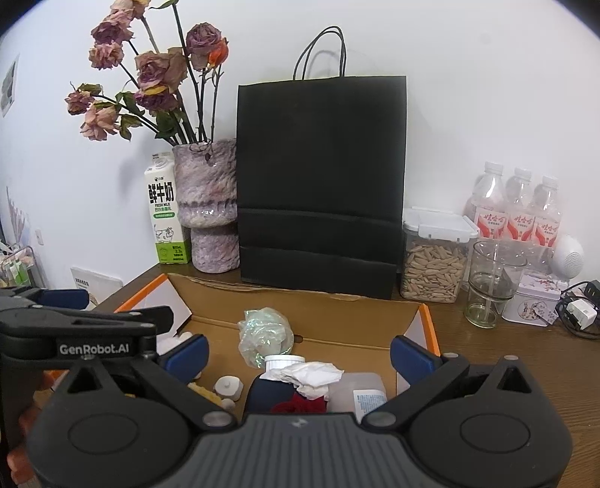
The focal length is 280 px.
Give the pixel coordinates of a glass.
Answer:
(491, 285)

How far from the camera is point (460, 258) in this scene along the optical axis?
365mm

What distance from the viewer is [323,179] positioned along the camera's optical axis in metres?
0.38

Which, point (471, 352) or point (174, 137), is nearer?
point (471, 352)

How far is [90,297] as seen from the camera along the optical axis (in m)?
0.96

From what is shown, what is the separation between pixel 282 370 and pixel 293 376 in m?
0.01

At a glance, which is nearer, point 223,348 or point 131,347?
point 131,347

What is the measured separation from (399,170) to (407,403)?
13.02 inches

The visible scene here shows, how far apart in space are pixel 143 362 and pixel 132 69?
2.566 ft

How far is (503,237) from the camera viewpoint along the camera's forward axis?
367mm

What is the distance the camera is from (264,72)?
42.3cm

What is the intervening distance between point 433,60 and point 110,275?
1117 mm

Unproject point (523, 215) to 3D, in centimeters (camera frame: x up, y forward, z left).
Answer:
(9.4, 35.2, -37.5)

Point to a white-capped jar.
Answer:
(284, 362)

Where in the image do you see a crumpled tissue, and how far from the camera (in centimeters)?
(311, 377), 20.6 centimeters

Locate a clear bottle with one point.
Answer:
[360, 394]

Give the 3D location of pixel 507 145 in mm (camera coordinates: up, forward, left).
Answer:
(221, 350, -363)

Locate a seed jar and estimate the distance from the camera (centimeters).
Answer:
[431, 259], 37.9 centimeters

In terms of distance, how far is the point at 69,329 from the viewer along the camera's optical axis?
0.296 feet

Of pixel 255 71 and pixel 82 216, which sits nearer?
pixel 255 71

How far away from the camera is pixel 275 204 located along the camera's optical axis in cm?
41.8

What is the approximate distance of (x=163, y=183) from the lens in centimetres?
48.3
